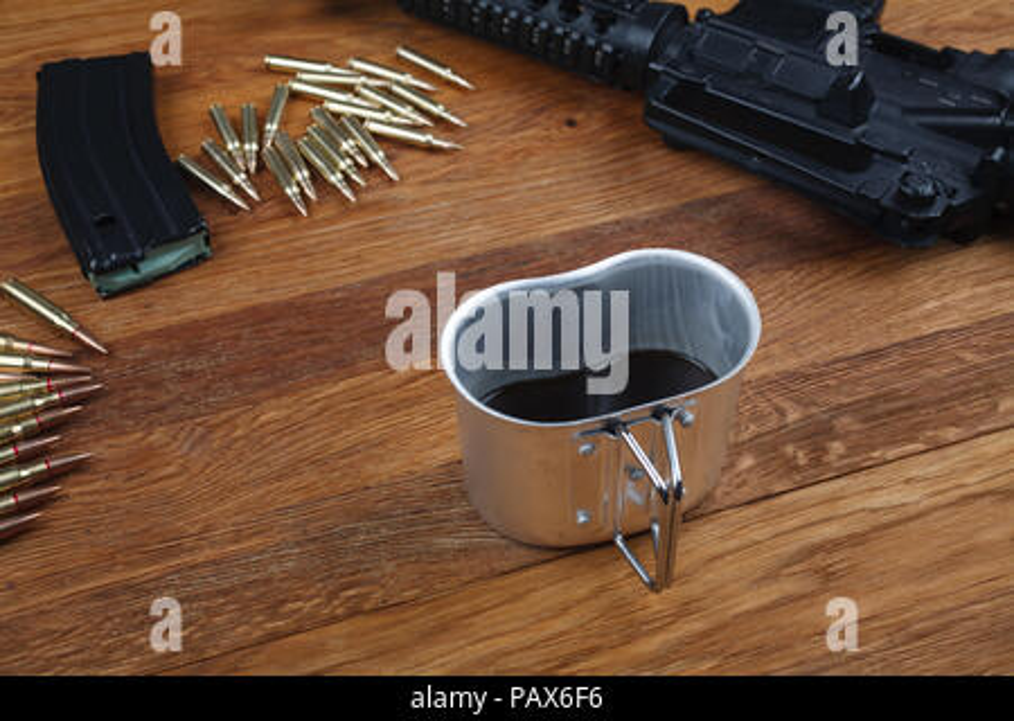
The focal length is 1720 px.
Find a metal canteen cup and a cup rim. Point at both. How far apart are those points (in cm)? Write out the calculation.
Metal canteen cup: pixel (625, 440), depth ~ 68.9 cm
Cup rim: pixel (575, 278), depth ~ 73.6 cm
Difference across the image ~ 7.0 cm
Depth difference = 73.6 - 68.9 = 4.7 cm
Distance = sqrt(difference across the image**2 + depth difference**2) = sqrt(7.0**2 + 4.7**2) = 8.4 cm
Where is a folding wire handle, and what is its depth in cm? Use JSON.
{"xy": [665, 494], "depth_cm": 67.2}
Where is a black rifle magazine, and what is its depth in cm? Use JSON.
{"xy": [113, 174], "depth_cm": 93.6}
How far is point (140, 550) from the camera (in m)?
0.767
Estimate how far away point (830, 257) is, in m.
0.901
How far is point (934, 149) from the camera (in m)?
0.886
